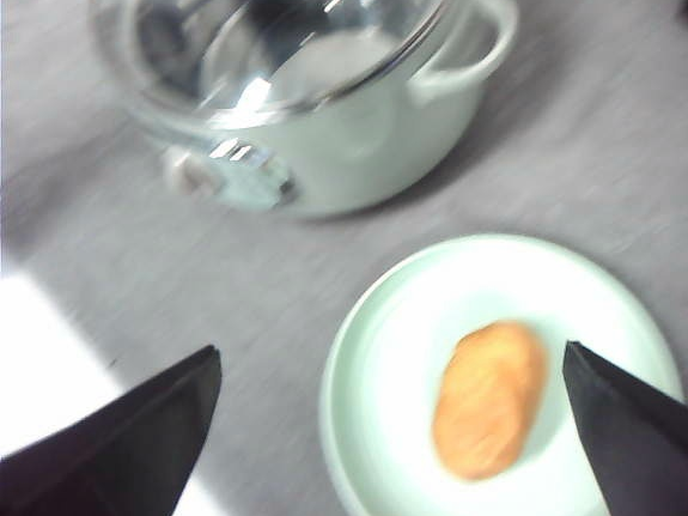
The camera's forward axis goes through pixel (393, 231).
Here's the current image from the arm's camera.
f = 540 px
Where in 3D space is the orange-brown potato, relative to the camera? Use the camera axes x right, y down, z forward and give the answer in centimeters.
(5.2, 7.9, 28.4)
